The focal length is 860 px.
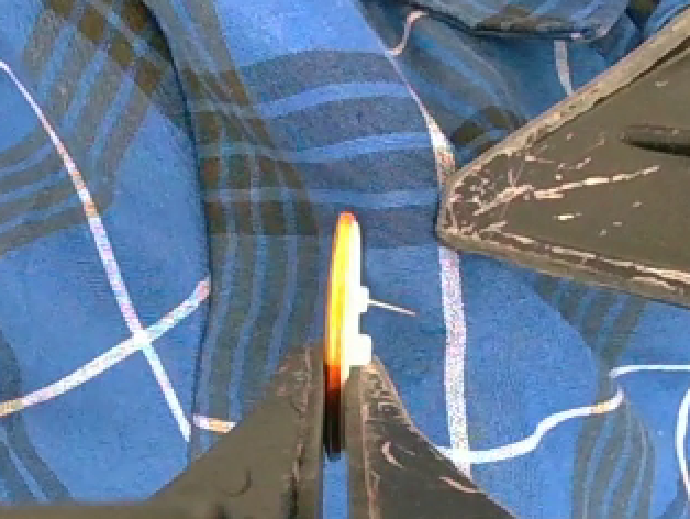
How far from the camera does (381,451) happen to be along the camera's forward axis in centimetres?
9.9

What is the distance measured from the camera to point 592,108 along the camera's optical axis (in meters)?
0.139

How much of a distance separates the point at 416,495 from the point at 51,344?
181mm

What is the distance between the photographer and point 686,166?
0.424ft

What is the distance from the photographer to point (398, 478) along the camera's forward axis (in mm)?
90

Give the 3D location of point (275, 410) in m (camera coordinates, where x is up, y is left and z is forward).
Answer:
(-0.020, 0.009, 0.111)

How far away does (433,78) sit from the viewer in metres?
0.224

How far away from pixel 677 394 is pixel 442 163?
0.434 feet

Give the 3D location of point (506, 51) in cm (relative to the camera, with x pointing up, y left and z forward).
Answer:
(5.8, -4.5, 23.9)

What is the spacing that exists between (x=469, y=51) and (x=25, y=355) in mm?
149

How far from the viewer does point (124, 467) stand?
238 millimetres

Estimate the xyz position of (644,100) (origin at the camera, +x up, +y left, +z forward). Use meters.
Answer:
(0.025, -0.047, 0.134)

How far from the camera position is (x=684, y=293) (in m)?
0.127

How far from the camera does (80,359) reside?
240 mm

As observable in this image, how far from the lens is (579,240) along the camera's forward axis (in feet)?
0.454
